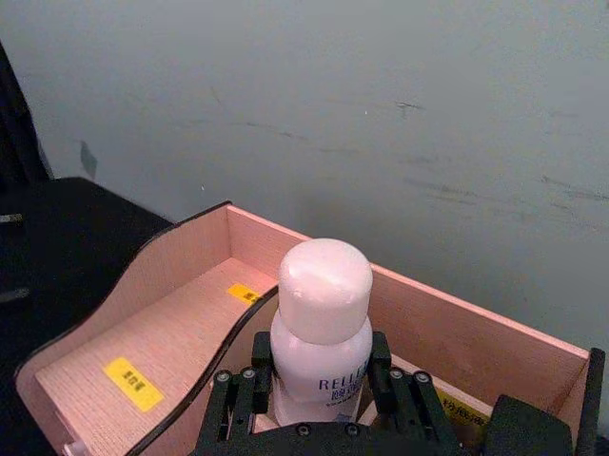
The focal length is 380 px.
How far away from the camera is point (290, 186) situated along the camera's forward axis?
1.321 feet

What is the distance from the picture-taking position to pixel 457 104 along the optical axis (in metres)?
0.264

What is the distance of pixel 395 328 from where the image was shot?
0.258 m

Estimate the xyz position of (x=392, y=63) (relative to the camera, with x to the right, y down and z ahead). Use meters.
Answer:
(0.068, -0.124, 0.280)

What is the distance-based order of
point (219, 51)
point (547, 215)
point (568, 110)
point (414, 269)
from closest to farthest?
point (568, 110) → point (547, 215) → point (414, 269) → point (219, 51)

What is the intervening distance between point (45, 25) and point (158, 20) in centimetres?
30.2

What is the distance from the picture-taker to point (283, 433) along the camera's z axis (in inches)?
3.97

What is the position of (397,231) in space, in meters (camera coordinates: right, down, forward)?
(0.087, 0.003, 0.341)

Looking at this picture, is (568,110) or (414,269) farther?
(414,269)

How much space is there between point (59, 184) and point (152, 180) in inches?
10.33

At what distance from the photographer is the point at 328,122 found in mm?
338

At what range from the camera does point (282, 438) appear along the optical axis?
0.099 metres

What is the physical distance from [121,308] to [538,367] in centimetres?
27.3

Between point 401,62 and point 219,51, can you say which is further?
point 219,51

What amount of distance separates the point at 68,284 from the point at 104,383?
0.896ft

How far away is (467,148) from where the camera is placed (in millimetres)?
273

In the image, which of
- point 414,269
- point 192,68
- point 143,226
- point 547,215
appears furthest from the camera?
point 143,226

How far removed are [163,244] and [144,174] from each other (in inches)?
13.75

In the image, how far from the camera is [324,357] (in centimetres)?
13.7

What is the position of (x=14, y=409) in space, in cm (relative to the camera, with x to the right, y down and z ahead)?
(-23.9, 15.2, 30.9)

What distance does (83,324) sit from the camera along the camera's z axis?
0.257m

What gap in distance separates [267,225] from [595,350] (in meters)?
0.218

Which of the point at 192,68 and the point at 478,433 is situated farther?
the point at 192,68
